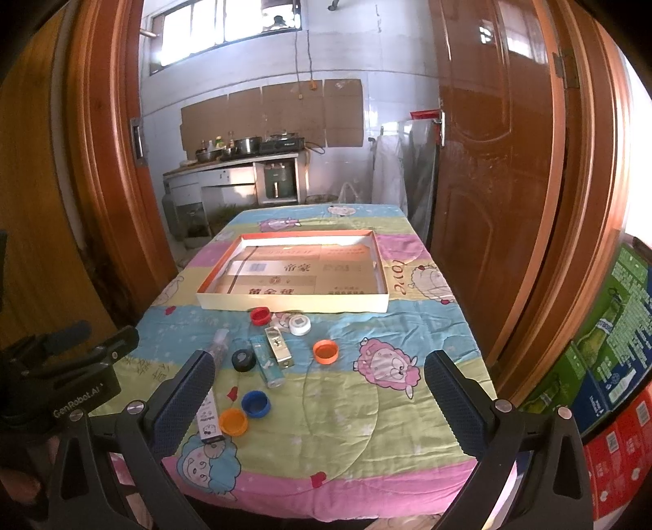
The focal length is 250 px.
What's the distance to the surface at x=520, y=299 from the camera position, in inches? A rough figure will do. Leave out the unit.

19

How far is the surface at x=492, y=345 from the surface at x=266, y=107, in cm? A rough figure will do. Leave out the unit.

238

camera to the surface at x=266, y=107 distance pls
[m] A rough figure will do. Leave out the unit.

1.86

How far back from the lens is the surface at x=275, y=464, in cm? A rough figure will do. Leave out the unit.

19

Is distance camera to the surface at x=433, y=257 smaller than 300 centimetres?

yes

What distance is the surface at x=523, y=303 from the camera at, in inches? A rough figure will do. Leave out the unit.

19

